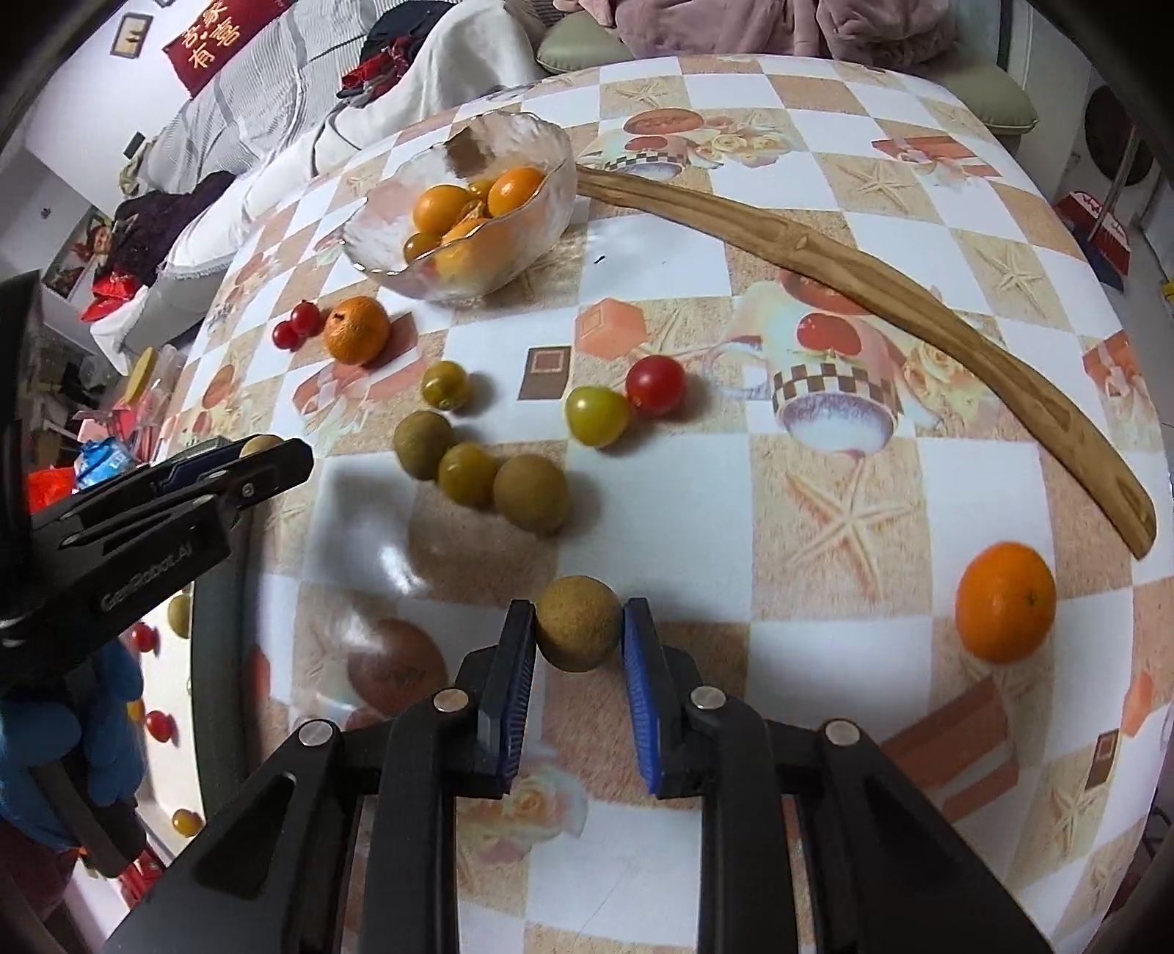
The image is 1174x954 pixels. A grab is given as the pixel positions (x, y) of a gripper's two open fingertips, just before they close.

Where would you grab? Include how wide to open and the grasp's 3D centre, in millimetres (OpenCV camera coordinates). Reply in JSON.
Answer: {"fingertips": [[608, 366], [655, 460]], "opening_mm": 42, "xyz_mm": [19, -32, 156]}

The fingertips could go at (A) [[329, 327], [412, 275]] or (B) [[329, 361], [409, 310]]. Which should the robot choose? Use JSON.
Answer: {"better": "B", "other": "misses"}

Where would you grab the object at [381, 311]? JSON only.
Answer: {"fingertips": [[330, 368], [409, 310]]}

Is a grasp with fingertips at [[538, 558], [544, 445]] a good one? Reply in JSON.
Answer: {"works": true}

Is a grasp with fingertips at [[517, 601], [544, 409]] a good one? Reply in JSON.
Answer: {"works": true}

